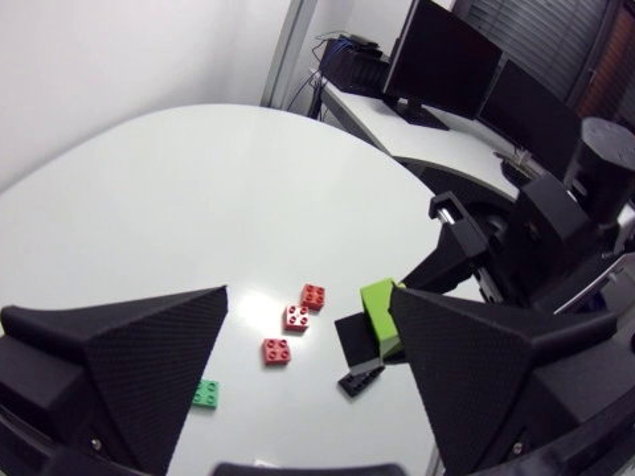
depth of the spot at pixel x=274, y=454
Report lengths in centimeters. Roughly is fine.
28
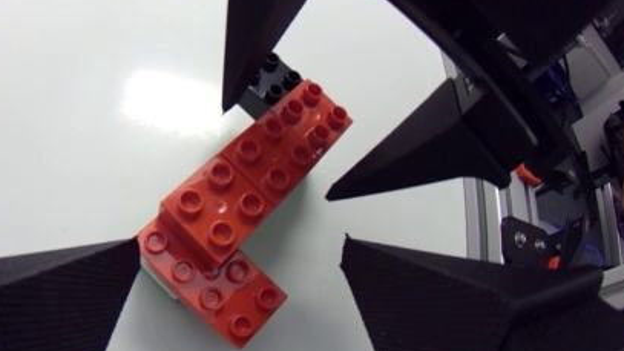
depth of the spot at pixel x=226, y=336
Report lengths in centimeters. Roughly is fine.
12
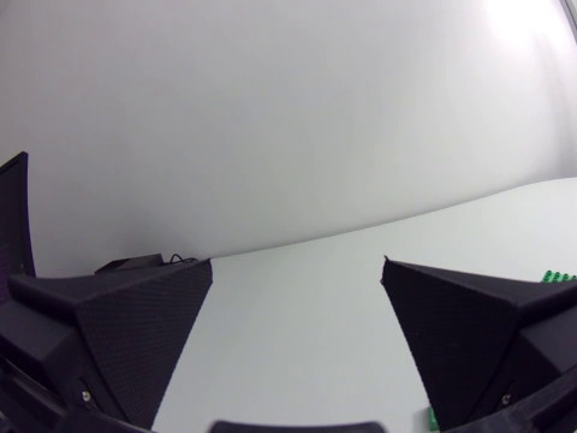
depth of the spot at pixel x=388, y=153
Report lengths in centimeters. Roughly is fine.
74
